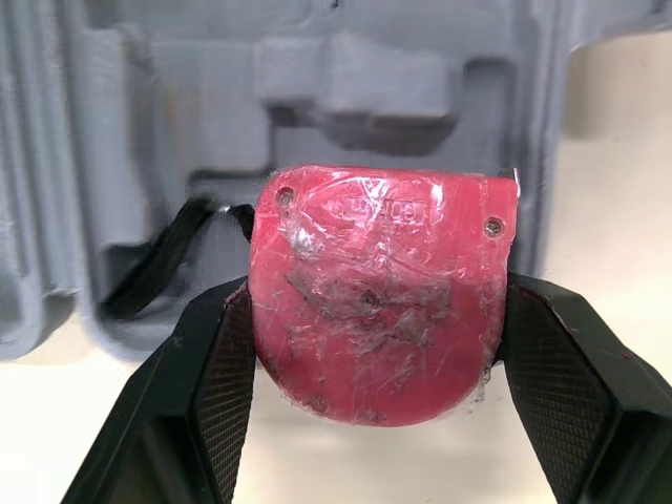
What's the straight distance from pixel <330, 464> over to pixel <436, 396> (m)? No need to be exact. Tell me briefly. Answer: Estimated: 0.04 meters.
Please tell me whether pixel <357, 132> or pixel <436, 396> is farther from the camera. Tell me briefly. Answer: Probably pixel <357, 132>.
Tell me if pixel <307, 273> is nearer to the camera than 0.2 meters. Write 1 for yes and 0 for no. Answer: 1
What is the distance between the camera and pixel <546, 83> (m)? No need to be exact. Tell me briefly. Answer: It's 0.09 meters away.
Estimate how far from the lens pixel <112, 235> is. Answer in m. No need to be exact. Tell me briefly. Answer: 0.10 meters.
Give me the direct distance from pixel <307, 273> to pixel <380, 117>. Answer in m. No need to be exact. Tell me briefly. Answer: Best guess: 0.04 meters.
